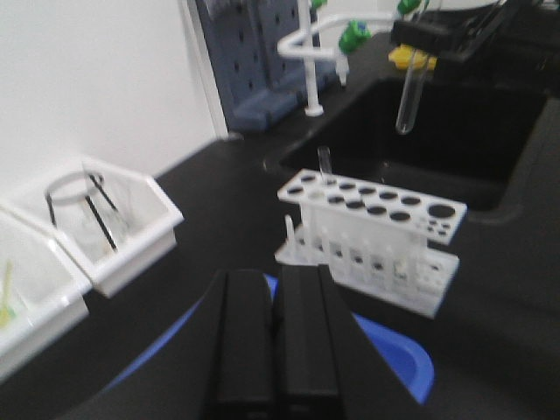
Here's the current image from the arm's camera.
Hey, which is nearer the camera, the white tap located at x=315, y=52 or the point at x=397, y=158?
white tap located at x=315, y=52
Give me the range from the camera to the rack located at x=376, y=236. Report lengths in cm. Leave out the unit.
52.0
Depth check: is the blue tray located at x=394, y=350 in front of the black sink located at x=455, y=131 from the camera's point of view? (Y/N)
Y
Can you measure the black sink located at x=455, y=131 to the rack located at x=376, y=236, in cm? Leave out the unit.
66.1
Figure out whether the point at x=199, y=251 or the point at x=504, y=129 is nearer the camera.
point at x=199, y=251
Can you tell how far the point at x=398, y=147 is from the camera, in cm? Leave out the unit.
117.8
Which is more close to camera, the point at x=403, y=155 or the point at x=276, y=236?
point at x=276, y=236
